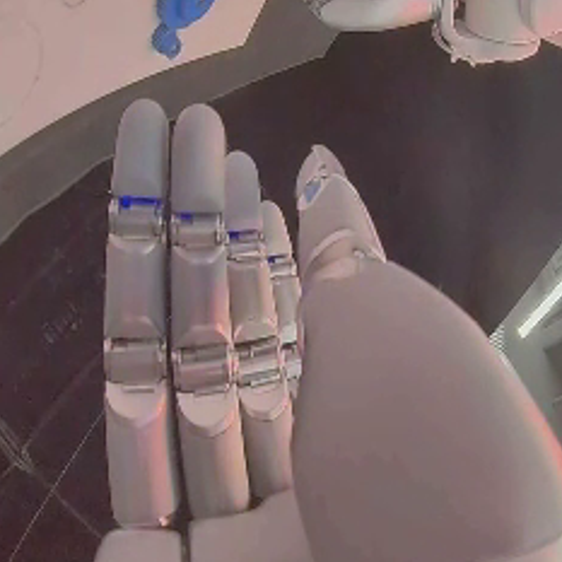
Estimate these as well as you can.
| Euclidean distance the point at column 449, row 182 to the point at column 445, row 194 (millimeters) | 43 |
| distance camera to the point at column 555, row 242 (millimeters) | 1042 |
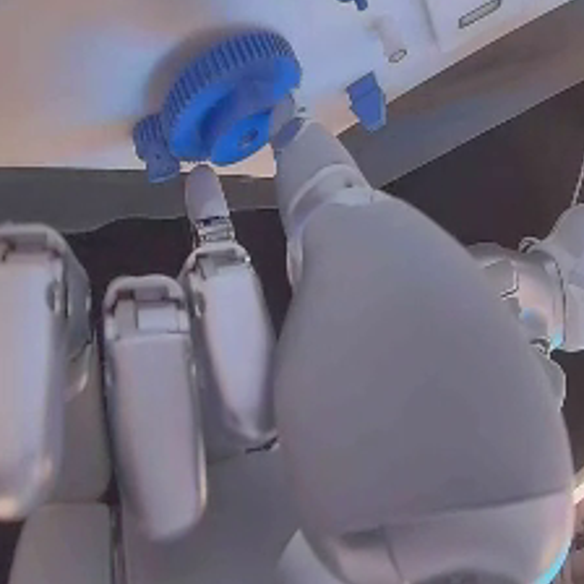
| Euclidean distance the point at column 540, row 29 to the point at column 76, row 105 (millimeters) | 306 |
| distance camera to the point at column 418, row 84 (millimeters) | 231 |
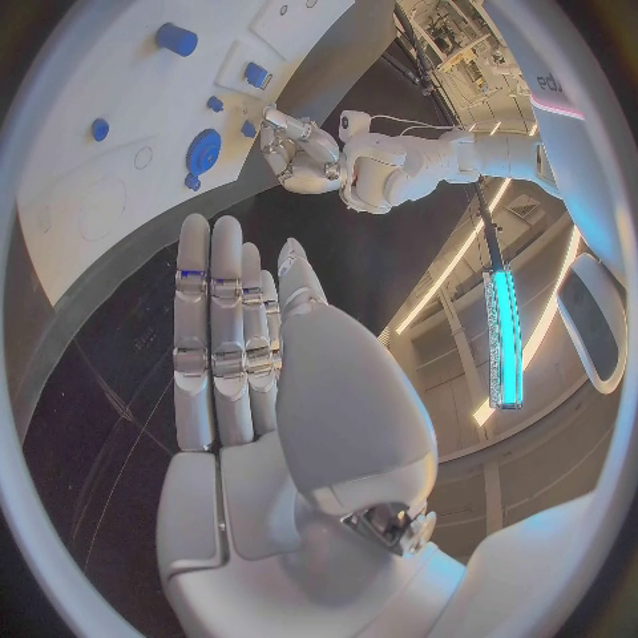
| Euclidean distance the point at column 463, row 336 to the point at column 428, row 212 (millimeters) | 1747 |
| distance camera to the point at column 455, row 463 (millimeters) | 1118 |
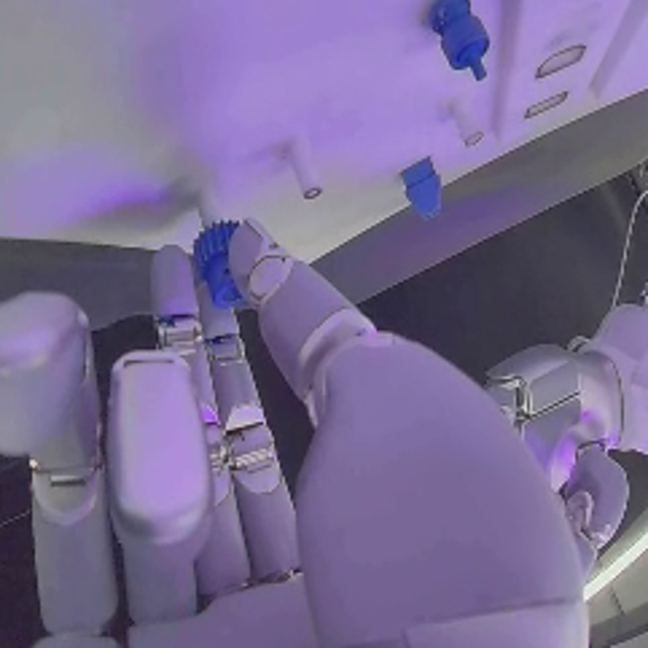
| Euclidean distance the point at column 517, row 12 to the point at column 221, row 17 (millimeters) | 91 |
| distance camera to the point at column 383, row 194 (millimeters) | 229 |
